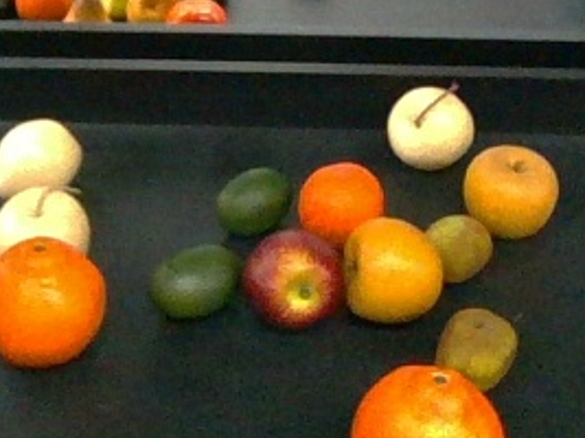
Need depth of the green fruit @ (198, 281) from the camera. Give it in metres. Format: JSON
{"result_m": 0.720}

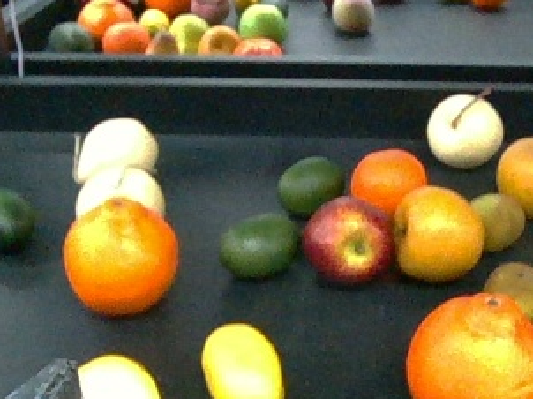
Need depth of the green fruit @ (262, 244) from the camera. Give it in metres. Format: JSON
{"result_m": 0.682}

